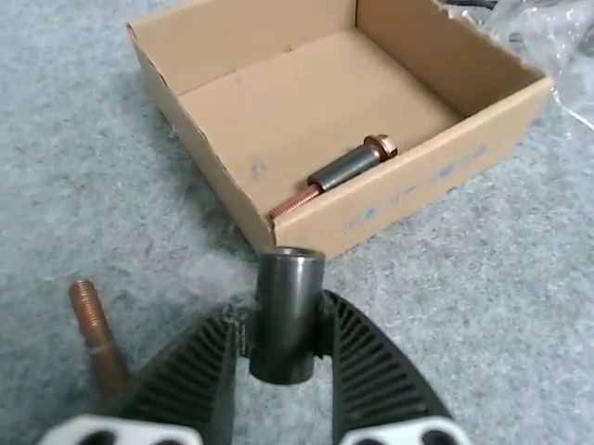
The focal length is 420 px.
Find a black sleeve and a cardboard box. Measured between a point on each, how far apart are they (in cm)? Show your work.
Black sleeve: pixel (285, 302), depth ≈ 11.9 cm
Cardboard box: pixel (213, 65), depth ≈ 25.7 cm
Offset in the image plane ≈ 13.0 cm
Depth offset = 25.7 − 11.9 = 13.8 cm
Distance = √(offset in the image plane² + depth offset²) = √(13.0² + 13.8²) = 19.0 cm
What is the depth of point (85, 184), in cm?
22.4
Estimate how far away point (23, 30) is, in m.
0.300
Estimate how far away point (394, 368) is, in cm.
9.3
